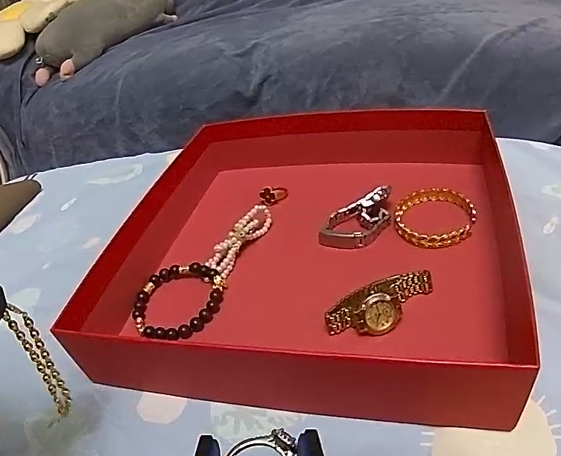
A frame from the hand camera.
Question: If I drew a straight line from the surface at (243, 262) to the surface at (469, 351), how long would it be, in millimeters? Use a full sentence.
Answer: The vector from the surface at (243, 262) to the surface at (469, 351) has a length of 160 mm.

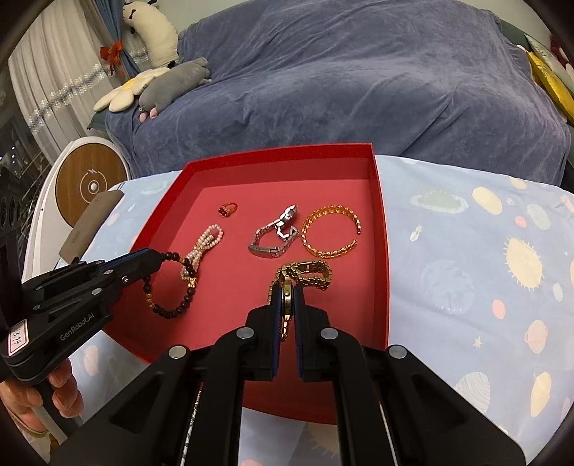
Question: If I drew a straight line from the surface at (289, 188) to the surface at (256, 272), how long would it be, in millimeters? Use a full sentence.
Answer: The vector from the surface at (289, 188) to the surface at (256, 272) has a length of 114 mm.

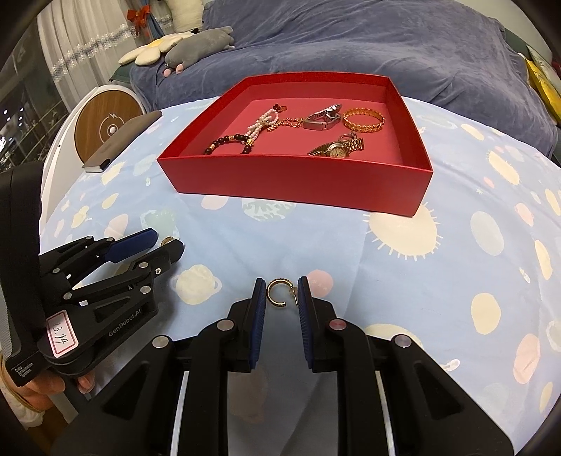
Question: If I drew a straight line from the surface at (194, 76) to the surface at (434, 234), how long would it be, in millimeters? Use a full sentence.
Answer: The vector from the surface at (194, 76) to the surface at (434, 234) has a length of 1088 mm.

